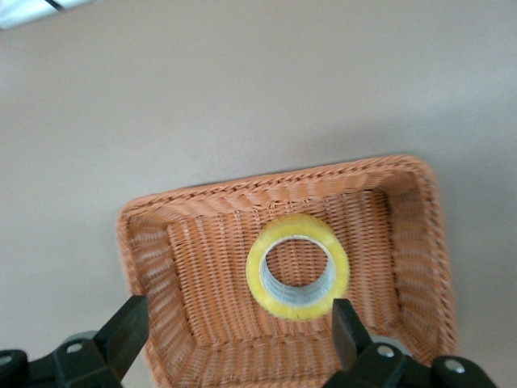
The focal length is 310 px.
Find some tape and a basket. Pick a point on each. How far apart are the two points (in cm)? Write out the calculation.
Tape: at (298, 305), depth ≈ 34.5 cm
Basket: at (145, 250), depth ≈ 36.5 cm
Offset in the image plane ≈ 18.5 cm
Depth offset = 36.5 − 34.5 = 2.0 cm
Distance = √(offset in the image plane² + depth offset²) = √(18.5² + 2.0²) = 18.6 cm
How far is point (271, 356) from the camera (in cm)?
37.8
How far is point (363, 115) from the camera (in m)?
0.357
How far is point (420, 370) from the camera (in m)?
0.102
